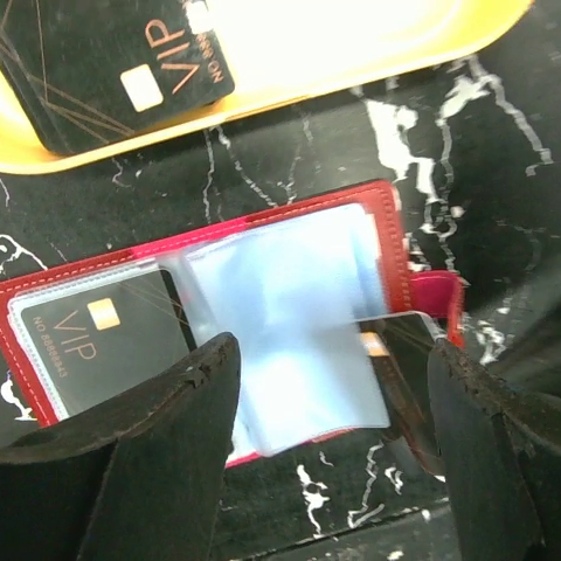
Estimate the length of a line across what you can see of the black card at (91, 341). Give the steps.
Real size ~ 5.9 cm
Endpoints: (43, 364), (179, 300)
Size in the image = sqrt((179 - 43)**2 + (364 - 300)**2) = 150 px
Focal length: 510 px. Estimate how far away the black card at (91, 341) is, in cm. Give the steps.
Depth = focal length * real size / size in the image = 510 * 5.9 / 150 = 20.1 cm
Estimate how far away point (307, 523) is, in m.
0.24
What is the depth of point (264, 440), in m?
0.21
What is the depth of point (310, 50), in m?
0.18
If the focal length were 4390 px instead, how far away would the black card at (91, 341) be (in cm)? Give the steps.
Depth = focal length * real size / size in the image = 4390 * 5.9 / 150 = 172.7 cm
